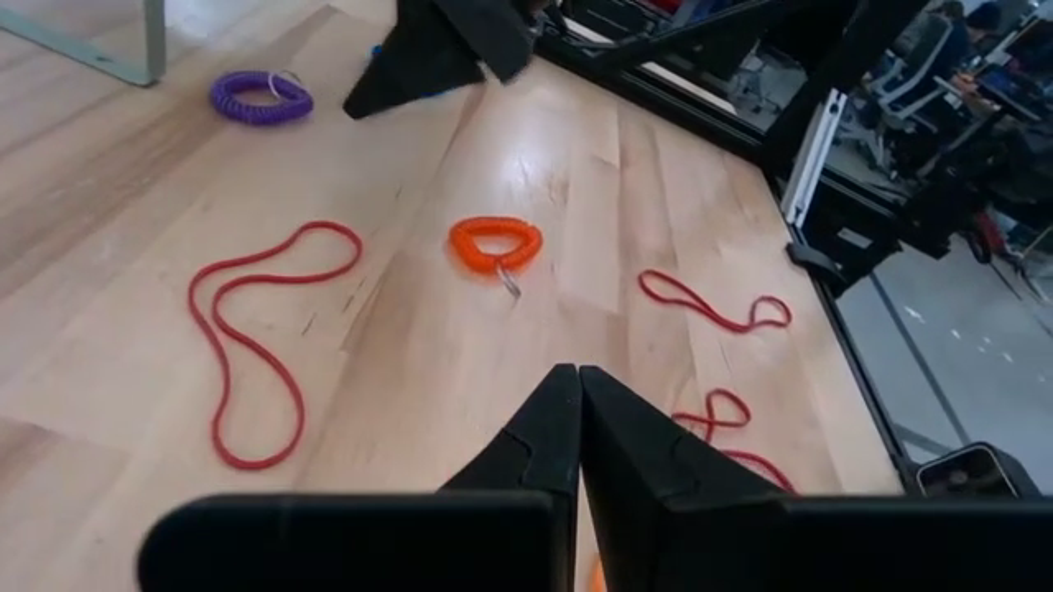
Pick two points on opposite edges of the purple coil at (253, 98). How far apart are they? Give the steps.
True span ≈ 5.8 cm
Edges: (211, 98), (311, 98)
Apparent span = 311 − 211 = 100 px
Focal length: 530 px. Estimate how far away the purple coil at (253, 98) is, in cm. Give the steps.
Depth = focal length × true span ÷ apparent span = 530 × 5.8 ÷ 100 = 30.7 cm
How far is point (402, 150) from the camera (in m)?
0.34
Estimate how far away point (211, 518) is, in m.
0.03
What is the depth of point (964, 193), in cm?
63.3
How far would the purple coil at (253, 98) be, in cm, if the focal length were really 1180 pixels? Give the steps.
Depth = focal length × true span ÷ apparent span = 1180 × 5.8 ÷ 100 = 68.4 cm
